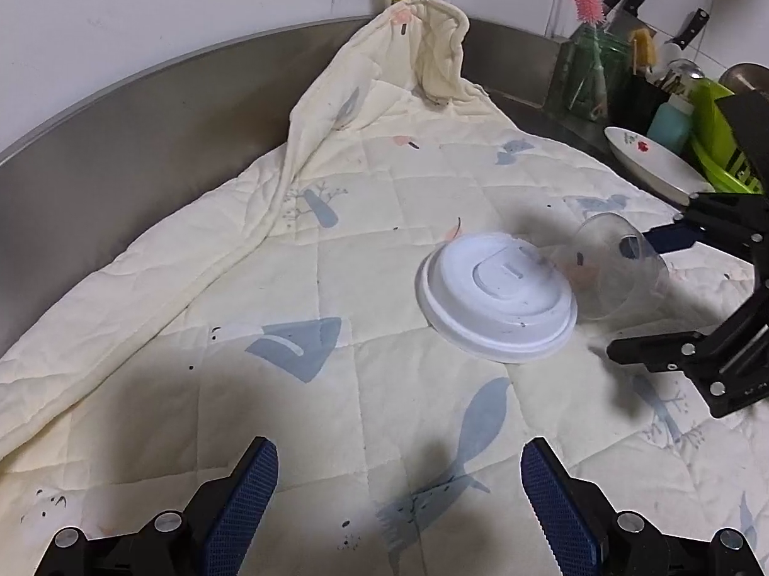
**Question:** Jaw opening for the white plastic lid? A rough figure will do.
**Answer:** 0.09 m

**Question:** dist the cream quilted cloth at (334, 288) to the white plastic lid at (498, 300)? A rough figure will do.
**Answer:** 0.09 m

